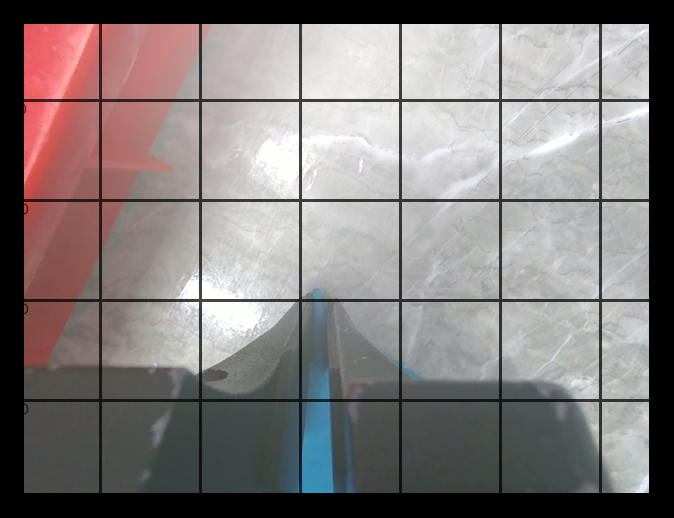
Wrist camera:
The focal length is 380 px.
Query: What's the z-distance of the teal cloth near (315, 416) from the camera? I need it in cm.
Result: Approx. 15.4 cm
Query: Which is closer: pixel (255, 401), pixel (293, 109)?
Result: Pixel (255, 401)
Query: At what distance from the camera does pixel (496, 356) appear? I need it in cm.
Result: Approx. 15.8 cm
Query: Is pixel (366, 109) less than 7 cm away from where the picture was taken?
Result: Nope
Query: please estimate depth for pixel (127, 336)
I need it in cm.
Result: Approx. 15.5 cm
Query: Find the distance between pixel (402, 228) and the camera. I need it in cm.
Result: Approx. 14.8 cm
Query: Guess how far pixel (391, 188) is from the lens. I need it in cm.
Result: Approx. 14.5 cm
